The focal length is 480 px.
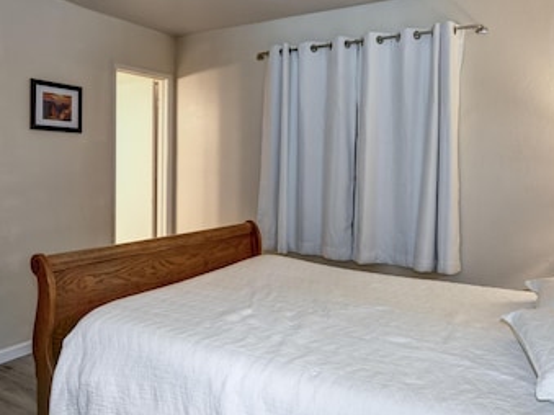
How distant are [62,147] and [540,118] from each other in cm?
307

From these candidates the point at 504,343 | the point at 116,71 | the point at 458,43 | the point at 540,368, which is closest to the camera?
the point at 540,368

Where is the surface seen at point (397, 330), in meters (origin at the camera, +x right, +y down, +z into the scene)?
(0.42, 0.43, 1.81)

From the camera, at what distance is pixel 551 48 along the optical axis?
283 centimetres

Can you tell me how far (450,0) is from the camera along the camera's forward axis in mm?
3066

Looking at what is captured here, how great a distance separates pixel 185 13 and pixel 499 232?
8.63 feet

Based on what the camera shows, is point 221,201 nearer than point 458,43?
No

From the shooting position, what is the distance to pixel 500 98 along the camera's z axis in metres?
3.01

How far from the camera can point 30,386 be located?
2.75 meters

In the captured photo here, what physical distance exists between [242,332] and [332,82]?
2.22 metres

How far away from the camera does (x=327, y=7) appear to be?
11.1 ft

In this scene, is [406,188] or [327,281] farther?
[406,188]

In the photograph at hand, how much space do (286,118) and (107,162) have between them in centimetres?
143

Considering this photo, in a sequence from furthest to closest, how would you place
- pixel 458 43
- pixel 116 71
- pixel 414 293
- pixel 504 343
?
pixel 116 71 > pixel 458 43 > pixel 414 293 > pixel 504 343

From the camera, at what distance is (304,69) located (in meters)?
3.50

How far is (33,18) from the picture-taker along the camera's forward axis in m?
2.95

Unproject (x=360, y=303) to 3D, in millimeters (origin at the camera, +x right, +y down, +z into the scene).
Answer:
(345, 398, 2131)

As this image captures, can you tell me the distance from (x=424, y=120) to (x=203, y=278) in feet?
5.84

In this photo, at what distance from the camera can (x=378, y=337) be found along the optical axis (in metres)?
1.74

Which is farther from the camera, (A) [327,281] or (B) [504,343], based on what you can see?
(A) [327,281]

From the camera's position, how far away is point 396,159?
3.30m

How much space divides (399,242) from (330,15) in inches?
67.1

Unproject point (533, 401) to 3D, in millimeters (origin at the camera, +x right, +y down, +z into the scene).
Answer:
(640, 481, 1327)
